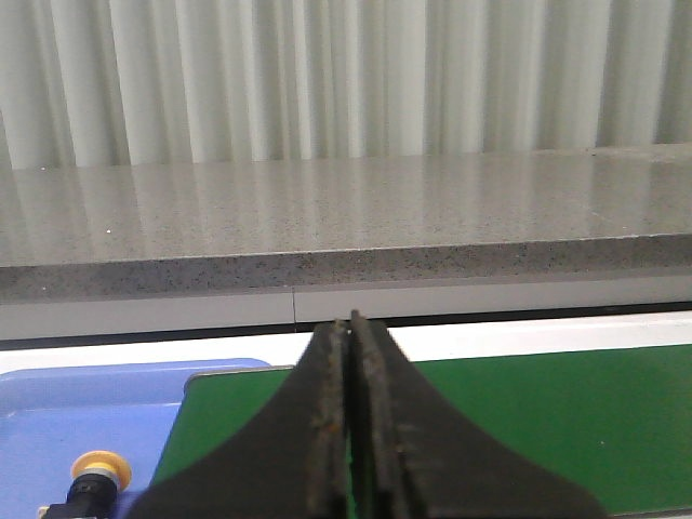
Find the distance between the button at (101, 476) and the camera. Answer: 0.35 meters or so.
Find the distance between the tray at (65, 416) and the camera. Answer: 0.46 meters or so.
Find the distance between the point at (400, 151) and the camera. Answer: 1.10 meters or so.
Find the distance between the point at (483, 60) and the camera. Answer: 1.03 meters or so.
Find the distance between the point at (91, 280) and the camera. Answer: 0.57 meters or so.
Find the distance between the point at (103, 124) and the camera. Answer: 1.10 meters or so.
